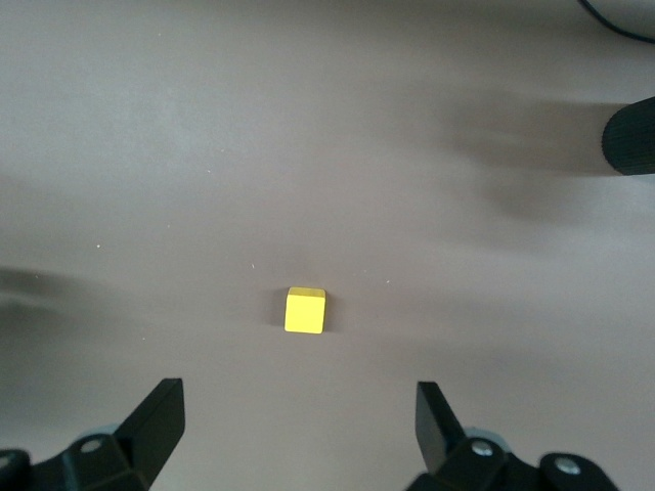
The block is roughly 5.2 cm across.
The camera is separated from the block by 51.8 cm.
